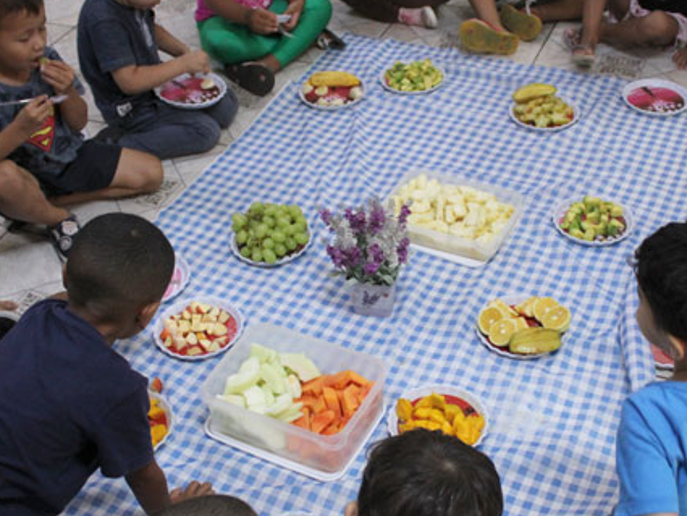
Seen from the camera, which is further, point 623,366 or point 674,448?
point 623,366

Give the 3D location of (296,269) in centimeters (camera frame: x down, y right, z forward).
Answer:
(4, -15, 296)

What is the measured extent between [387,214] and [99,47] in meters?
1.33

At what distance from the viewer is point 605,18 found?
413 centimetres

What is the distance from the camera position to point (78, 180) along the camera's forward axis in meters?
3.26

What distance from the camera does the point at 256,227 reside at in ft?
9.71

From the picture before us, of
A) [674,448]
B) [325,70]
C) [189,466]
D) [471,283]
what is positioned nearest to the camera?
[674,448]

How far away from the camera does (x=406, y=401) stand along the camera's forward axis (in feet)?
7.68

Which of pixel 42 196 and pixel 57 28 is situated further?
pixel 57 28

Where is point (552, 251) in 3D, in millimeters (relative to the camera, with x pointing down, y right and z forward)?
(-22, 696, 2948)

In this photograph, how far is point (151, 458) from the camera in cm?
198

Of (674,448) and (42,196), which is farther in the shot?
(42,196)

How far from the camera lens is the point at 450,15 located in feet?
14.4

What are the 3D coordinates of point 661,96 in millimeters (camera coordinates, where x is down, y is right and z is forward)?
(-663, 1305, 3617)

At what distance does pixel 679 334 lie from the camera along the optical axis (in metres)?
1.59

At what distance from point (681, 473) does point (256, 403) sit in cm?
113

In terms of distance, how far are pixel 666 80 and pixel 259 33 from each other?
1747mm

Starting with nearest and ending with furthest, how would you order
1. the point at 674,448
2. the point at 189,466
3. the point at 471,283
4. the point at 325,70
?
the point at 674,448 < the point at 189,466 < the point at 471,283 < the point at 325,70

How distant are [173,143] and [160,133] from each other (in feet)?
0.19

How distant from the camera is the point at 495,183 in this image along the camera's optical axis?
3.28m

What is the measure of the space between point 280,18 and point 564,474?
8.02ft

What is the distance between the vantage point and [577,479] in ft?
7.43

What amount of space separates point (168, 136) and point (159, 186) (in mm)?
215
